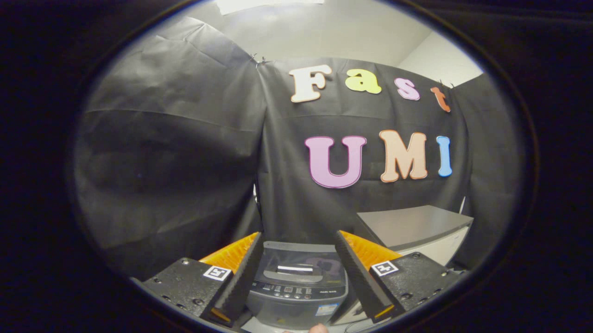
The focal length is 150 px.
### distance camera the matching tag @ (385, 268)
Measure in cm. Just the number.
6.2

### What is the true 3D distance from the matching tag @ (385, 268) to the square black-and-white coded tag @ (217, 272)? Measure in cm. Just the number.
9.8

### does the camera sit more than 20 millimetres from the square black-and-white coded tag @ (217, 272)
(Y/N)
Y.

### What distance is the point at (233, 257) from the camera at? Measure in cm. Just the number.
8.7

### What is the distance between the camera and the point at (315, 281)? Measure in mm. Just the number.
375

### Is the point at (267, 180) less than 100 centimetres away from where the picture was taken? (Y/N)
Y.

